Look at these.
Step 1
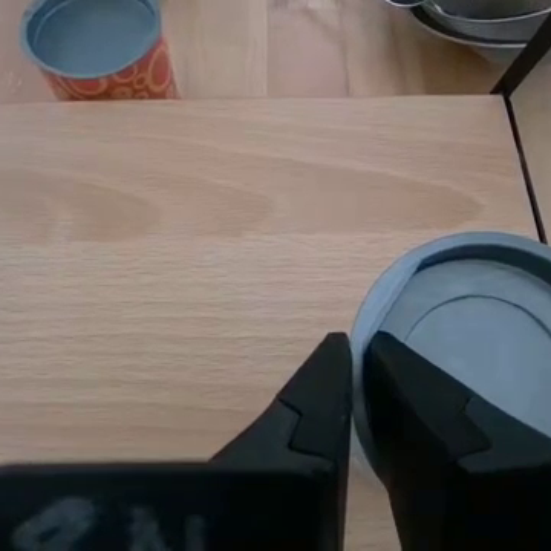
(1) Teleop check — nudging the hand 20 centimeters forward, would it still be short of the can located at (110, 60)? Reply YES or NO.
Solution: NO.
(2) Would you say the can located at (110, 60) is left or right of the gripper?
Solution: Left.
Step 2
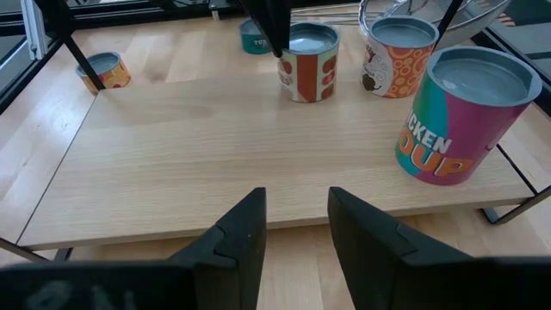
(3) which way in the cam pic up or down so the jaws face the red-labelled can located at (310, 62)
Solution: Up.
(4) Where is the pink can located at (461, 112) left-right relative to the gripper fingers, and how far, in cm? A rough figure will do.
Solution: Right: 11 centimeters.
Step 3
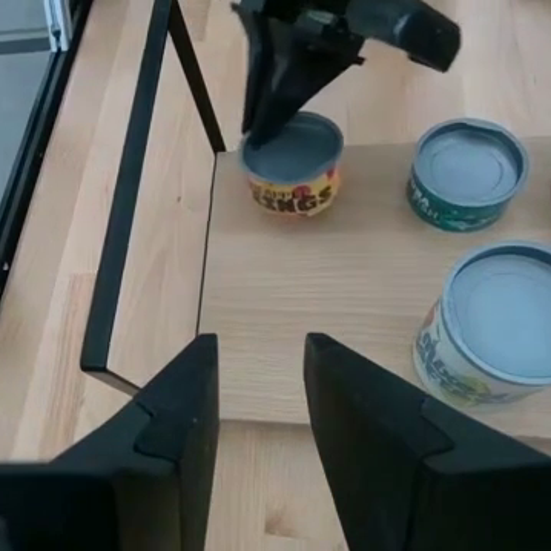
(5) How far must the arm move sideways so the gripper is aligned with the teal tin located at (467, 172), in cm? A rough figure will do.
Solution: Right: 14 centimeters.
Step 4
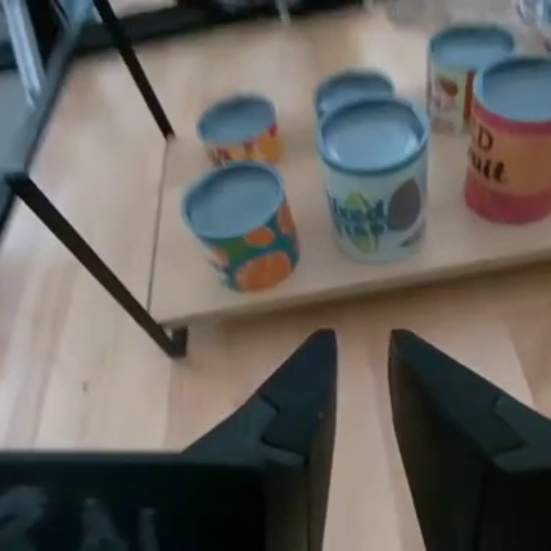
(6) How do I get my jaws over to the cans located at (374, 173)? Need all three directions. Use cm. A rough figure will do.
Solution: Right: 2 centimeters, then up: 1 centimeter, then forward: 17 centimeters.
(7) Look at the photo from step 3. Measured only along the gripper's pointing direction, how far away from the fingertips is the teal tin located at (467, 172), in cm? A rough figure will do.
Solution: 21 centimeters.
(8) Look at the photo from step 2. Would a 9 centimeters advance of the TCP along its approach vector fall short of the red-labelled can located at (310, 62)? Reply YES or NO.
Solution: YES.
